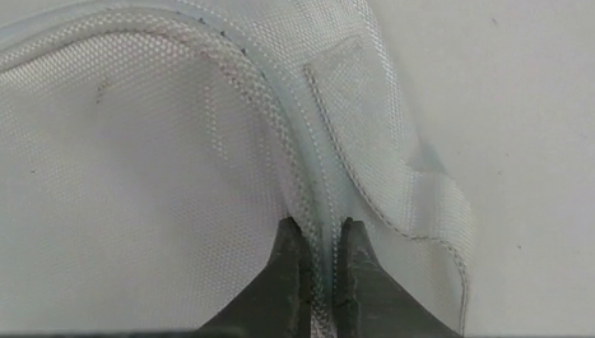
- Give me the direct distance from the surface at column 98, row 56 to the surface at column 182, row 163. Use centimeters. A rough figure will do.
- Approximately 4 centimetres.
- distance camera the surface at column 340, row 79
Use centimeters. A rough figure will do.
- The camera is 15 centimetres from the surface at column 340, row 79.
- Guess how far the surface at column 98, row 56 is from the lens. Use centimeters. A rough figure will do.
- Roughly 15 centimetres from the viewpoint.
